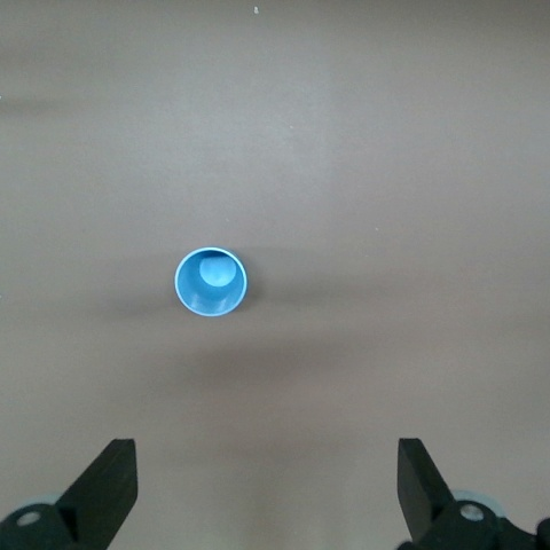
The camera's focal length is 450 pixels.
### Horizontal alignment with the blue cup at (210, 280) requires moving which way, left or right?
left

### How far is the blue cup at (210, 280) in front of your fingers, counting only the direction they point? (Unit: inches)
17.2

### Robot, how far up or down in your own frame do you need to shift to line up with the blue cup at (210, 280)? (Unit: inches)
up 0.9

